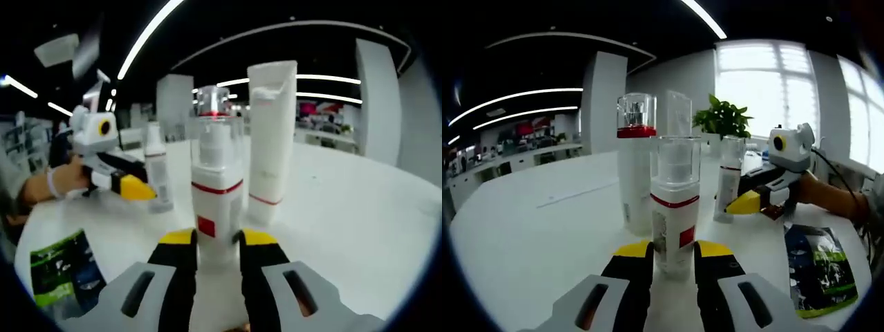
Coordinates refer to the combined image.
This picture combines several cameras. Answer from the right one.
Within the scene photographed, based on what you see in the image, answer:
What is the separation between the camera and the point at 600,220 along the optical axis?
0.20m

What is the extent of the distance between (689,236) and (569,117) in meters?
5.23

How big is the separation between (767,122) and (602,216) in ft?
7.64

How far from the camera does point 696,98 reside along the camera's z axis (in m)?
2.35

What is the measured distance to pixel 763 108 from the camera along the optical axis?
5.587ft

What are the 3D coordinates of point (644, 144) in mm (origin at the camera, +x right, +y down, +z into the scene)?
(-27, -32, 149)

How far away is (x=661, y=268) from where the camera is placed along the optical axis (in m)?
0.11

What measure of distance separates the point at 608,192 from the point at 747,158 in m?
0.76

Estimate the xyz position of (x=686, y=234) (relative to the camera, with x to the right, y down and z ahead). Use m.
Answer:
(0.013, 0.044, 0.102)

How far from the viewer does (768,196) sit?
16.4 centimetres

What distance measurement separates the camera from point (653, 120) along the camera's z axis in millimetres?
157

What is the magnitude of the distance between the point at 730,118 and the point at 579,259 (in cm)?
88.8

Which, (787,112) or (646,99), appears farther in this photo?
(787,112)

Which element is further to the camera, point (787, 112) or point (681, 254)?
point (787, 112)

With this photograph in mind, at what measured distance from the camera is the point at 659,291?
0.09 metres

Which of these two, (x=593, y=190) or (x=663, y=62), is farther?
(x=663, y=62)

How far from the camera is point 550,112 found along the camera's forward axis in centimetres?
316.1

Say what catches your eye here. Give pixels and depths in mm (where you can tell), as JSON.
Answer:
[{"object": "potted plant", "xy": [722, 116], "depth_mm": 778}, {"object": "taller bottle", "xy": [635, 166], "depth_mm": 152}, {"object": "small white bottle", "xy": [728, 179], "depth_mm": 181}, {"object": "wide white table", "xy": [531, 235]}]
